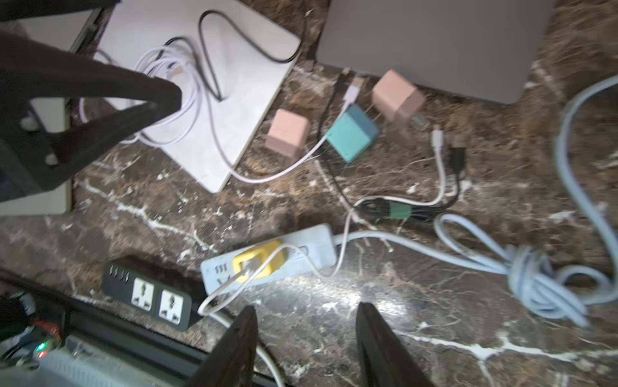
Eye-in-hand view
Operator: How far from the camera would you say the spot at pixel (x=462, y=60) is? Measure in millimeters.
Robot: 220 millimeters
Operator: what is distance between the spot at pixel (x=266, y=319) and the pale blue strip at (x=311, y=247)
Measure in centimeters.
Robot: 12.4 centimeters
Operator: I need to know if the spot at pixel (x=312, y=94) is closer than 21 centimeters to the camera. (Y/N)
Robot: N
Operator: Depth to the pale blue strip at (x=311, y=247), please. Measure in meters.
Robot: 0.243 meters
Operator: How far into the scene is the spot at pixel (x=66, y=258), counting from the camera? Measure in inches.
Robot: 15.0 inches
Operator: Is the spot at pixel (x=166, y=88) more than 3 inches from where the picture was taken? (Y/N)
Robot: Y
